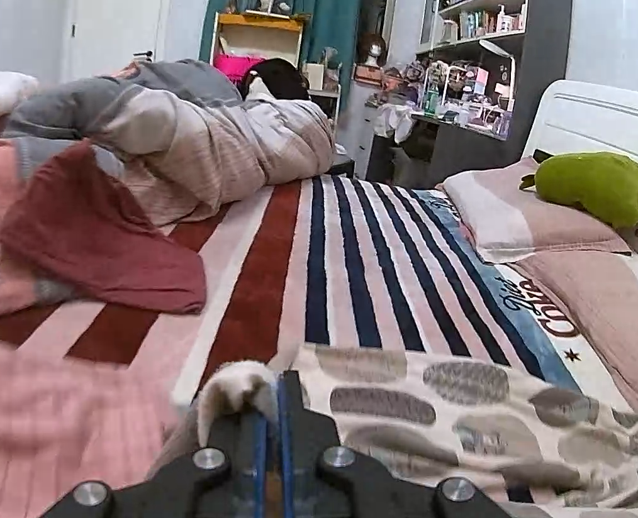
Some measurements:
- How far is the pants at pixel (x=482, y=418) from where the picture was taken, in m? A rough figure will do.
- 0.39m.
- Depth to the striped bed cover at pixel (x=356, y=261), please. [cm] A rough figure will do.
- 73cm.
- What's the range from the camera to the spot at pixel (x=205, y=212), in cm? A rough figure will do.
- 74cm.
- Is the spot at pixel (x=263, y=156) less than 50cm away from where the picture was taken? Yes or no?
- No.
